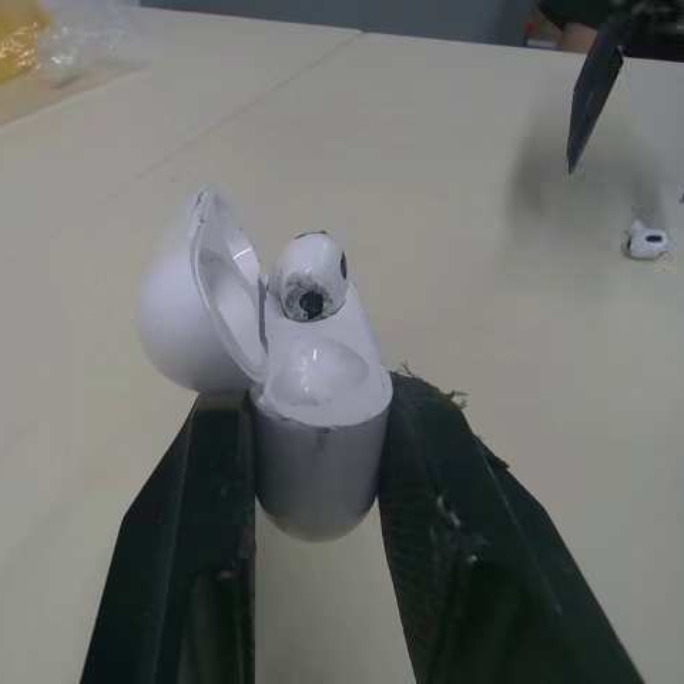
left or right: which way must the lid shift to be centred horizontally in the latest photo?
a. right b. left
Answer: a. right
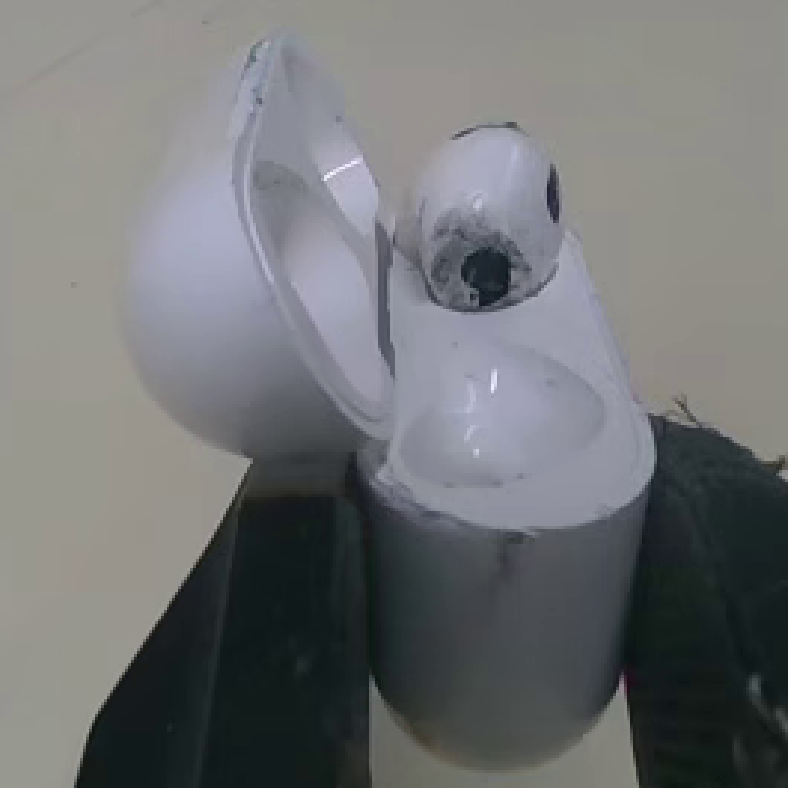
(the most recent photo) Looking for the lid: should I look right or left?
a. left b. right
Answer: a. left
